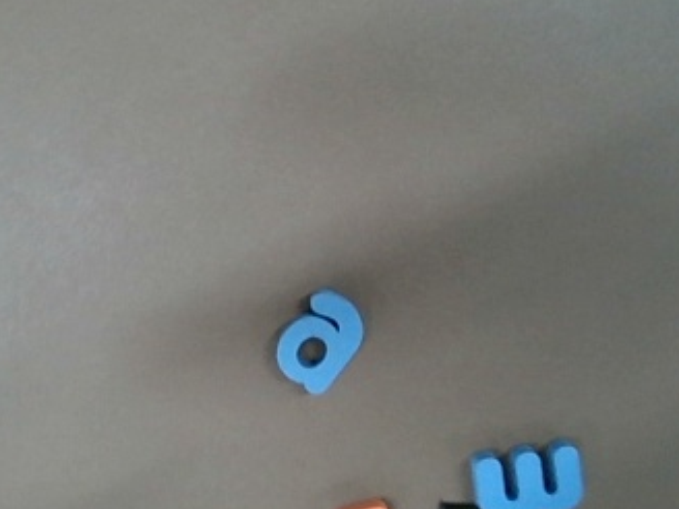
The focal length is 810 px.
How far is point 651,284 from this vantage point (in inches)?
11.70

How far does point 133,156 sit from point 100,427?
0.324 feet

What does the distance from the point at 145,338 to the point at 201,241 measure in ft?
0.133

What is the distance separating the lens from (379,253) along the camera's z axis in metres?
0.286

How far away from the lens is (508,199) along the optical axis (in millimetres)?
288

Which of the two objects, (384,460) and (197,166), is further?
(384,460)

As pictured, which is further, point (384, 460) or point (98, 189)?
point (384, 460)

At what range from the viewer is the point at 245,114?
0.276m

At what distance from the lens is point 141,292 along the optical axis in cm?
28.0

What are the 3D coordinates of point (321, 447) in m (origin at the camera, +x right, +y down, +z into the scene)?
(-0.007, 0.070, 0.294)

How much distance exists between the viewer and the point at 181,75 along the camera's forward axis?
0.272m

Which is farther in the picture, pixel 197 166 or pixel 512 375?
pixel 512 375

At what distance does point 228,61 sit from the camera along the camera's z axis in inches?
10.73

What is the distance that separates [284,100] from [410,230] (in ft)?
0.208

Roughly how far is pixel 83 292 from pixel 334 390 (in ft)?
0.315

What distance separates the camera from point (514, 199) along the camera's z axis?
0.946ft

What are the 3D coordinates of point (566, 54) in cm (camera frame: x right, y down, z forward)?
(7.7, -6.9, 28.4)

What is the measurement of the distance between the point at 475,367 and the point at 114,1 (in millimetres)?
180

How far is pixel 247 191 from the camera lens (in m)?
0.279

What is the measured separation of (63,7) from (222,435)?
0.161 meters

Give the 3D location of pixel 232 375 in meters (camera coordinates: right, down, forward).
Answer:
(-0.039, 0.043, 0.287)
